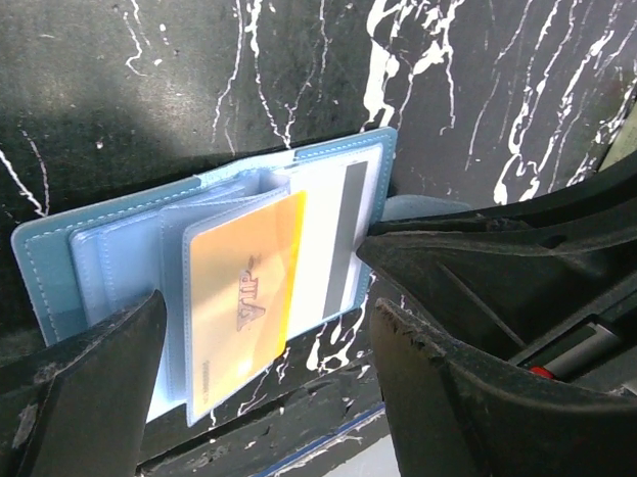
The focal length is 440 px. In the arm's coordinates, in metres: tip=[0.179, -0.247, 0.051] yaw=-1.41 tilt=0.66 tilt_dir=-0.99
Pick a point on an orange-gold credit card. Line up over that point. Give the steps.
Orange-gold credit card: pixel (244, 250)
Going straight down, the gripper lands at: (243, 282)
Offset right in the picture ≈ 0.001 m
Offset up in the picture ≈ 0.013 m
Picture right, in the arm's axes = (cos(yaw), sin(yaw)) = (cos(-1.41), sin(-1.41)) = (0.160, -0.987)
Picture up, in the arm's axes = (-sin(yaw), cos(yaw)) = (0.987, 0.160)
Move = offset right · picture right + offset up · picture up = 0.001 · (0.160, -0.987) + 0.013 · (0.987, 0.160) = (0.013, 0.001) m
Target = tip + move = (0.179, -0.247) + (0.013, 0.001) = (0.192, -0.246) m
Distance to move = √(0.013² + 0.001²) = 0.013 m
Already lined up (within 0.02 m)? 0.013 < 0.02, so yes
